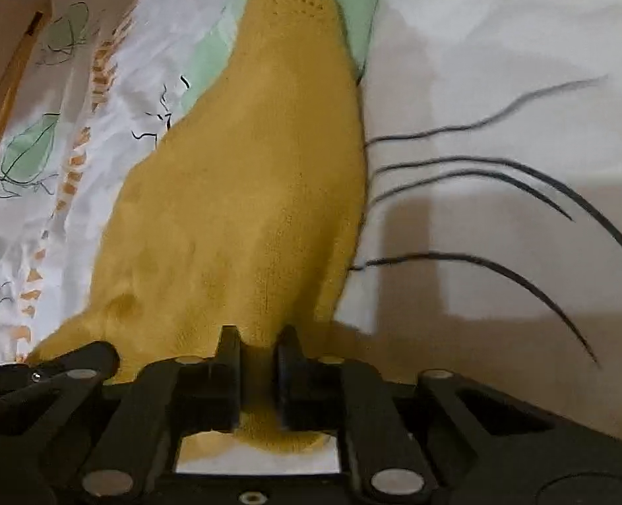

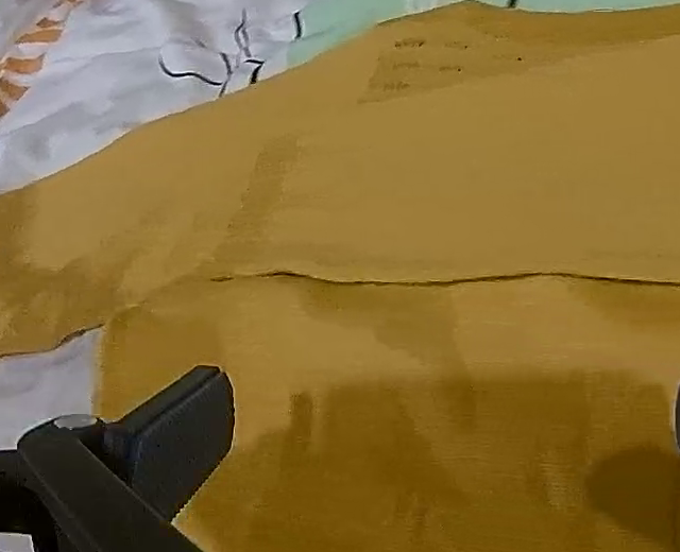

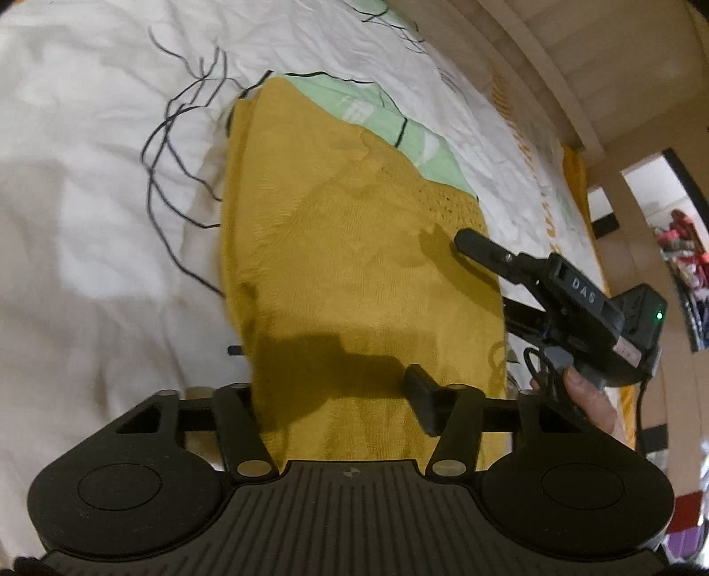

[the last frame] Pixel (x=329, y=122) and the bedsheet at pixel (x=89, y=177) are 0.146 meters apart.
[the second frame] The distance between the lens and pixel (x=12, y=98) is 0.561 meters.
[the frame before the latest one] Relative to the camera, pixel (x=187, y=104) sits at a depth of 0.416 meters.
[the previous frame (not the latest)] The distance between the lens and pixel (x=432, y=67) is 0.325 meters.
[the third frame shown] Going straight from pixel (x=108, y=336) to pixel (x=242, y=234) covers 0.073 meters.
